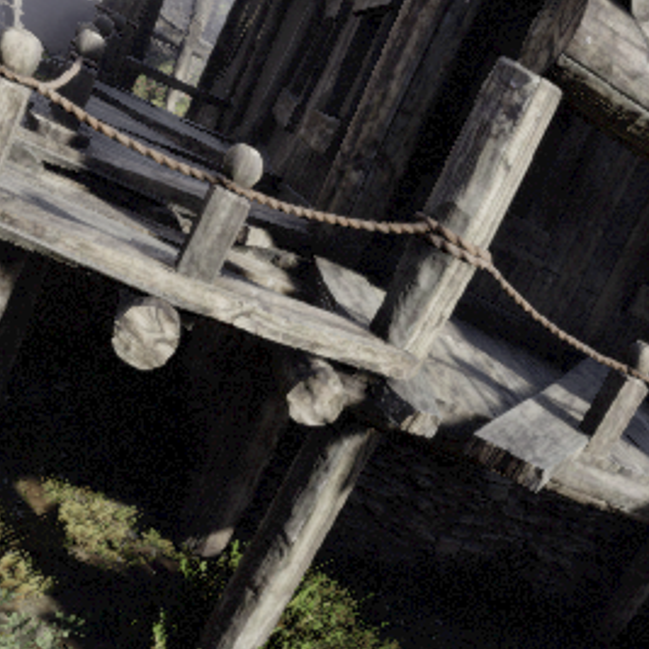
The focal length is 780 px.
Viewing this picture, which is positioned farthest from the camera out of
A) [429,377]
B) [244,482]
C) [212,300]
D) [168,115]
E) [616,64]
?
[168,115]

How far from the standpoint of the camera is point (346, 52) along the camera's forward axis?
798 centimetres

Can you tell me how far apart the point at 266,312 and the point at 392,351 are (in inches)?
30.8

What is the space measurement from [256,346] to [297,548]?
7.51 ft

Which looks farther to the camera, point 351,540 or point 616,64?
point 351,540

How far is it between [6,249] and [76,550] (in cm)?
323

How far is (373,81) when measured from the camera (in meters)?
6.44

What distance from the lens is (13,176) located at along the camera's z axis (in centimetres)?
540

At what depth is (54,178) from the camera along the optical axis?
5952 millimetres

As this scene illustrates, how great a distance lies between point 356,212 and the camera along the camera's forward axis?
6453mm

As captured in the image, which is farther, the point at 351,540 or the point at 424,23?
the point at 351,540

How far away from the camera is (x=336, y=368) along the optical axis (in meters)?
4.63

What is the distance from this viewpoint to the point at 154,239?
5572 mm

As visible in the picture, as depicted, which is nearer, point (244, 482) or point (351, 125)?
point (351, 125)

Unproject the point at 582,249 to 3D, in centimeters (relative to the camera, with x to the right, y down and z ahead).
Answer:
(236, -61, 732)

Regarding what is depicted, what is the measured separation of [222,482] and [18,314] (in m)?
2.14

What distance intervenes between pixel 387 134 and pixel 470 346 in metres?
1.72

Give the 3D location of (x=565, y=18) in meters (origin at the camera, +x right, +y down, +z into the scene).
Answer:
(1.32, -1.59, 4.66)

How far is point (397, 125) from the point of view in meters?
6.37

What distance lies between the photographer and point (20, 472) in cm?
681

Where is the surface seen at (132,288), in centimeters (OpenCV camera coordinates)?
(-96, -14, 411)

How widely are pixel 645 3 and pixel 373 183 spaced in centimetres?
237

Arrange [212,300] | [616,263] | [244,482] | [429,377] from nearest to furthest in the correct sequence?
[212,300], [429,377], [244,482], [616,263]
